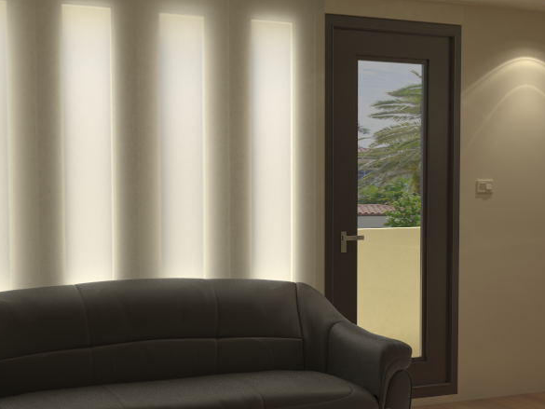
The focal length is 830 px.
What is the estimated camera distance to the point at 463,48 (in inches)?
218

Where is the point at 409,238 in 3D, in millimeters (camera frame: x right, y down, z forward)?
(883, 226, 5424)

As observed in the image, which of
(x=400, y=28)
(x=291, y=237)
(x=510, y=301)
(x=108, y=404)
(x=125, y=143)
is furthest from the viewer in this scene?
(x=510, y=301)

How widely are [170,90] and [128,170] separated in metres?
0.51

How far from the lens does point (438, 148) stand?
547 cm

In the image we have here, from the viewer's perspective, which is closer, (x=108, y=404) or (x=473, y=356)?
(x=108, y=404)

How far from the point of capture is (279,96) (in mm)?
4932

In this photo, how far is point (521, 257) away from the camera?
575cm

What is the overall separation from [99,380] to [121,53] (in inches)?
69.7

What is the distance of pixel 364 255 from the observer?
5.28 metres

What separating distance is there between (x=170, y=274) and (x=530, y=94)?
2.81 metres

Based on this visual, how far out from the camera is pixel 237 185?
481cm

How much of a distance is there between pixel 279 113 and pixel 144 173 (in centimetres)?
91

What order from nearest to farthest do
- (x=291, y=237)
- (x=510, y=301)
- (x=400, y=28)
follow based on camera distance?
(x=291, y=237) < (x=400, y=28) < (x=510, y=301)

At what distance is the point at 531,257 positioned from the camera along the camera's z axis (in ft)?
19.0

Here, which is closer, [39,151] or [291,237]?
[39,151]

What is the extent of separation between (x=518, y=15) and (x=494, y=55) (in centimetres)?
34

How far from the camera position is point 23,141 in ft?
14.1

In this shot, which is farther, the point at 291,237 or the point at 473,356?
the point at 473,356

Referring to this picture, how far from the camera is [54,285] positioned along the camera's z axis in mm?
4356

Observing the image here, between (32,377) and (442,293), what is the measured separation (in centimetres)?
281

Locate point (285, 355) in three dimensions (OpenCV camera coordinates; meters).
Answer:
(0.07, 0.82, 4.46)

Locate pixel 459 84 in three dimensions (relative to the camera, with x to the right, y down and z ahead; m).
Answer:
(1.21, -0.78, 5.51)
